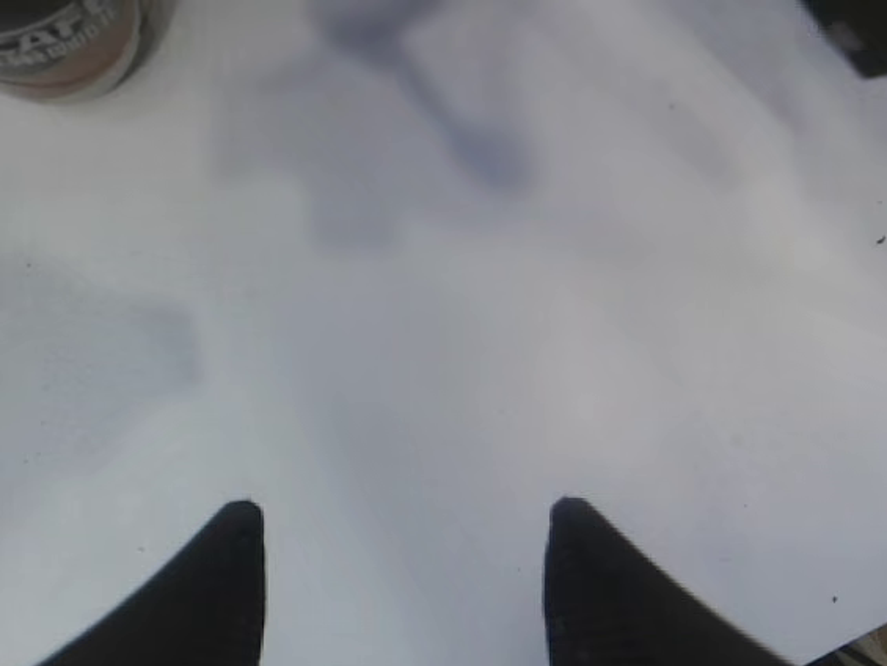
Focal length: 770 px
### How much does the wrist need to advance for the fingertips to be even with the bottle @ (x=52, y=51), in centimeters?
8.8

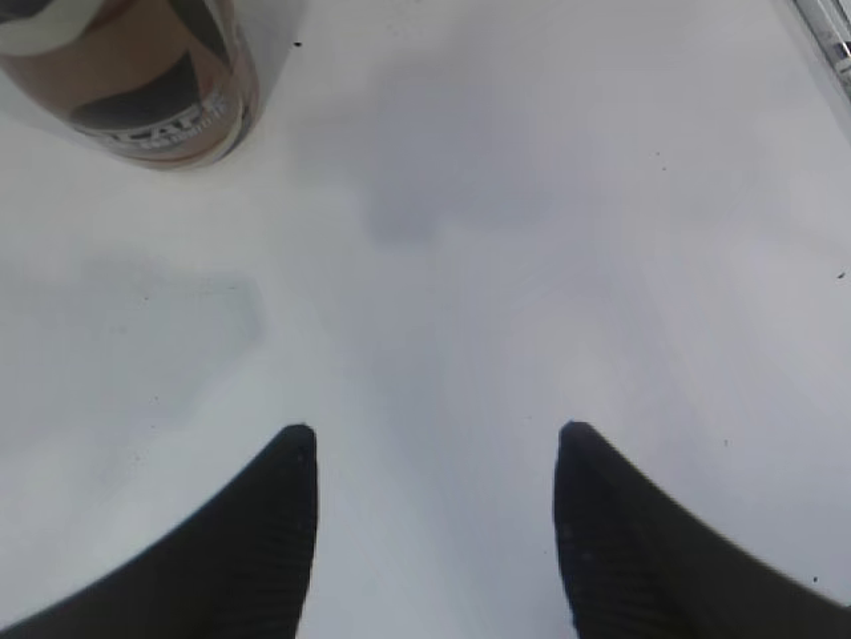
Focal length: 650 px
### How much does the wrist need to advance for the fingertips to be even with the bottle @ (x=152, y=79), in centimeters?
5.5

